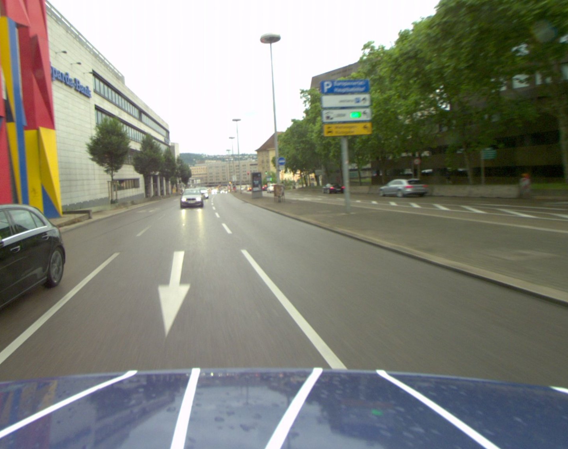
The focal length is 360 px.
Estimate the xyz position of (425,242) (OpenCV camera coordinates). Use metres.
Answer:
(2.99, 0.36, 9.24)

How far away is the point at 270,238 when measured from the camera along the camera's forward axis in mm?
10779

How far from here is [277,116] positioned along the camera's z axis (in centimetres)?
2564

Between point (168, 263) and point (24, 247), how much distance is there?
358 centimetres

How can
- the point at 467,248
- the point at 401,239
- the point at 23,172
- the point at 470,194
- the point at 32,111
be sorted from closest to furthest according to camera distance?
the point at 467,248 → the point at 401,239 → the point at 23,172 → the point at 32,111 → the point at 470,194

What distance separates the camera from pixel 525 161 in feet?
118

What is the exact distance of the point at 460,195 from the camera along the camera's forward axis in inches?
1168

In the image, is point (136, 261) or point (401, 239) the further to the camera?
point (401, 239)

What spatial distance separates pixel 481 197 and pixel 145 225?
22002 millimetres

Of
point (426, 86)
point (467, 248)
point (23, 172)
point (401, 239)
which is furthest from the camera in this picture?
point (426, 86)

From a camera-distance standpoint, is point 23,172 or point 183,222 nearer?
point 23,172

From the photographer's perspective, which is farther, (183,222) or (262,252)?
(183,222)

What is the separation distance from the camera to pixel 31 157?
1345 centimetres

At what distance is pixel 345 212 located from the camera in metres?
15.7

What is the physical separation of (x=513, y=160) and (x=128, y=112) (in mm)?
42903

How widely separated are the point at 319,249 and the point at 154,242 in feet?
15.8

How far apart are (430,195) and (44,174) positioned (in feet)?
87.6

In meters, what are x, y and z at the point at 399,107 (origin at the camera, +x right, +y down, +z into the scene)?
(8.57, -9.20, 30.55)

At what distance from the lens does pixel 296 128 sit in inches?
2343

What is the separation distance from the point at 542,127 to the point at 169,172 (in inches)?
1721

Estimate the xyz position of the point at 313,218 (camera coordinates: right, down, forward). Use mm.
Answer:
(976, -248, 15016)

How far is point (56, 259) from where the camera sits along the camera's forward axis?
5.17 meters

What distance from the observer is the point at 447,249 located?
851 cm
